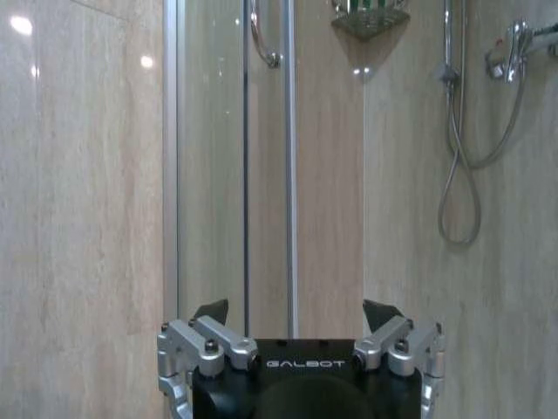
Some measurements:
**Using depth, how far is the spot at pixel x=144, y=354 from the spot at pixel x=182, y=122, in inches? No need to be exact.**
19

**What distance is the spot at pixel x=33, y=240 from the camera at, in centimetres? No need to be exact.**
62

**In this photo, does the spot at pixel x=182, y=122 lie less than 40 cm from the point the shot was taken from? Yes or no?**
no

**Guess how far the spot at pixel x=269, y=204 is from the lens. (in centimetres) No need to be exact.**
98

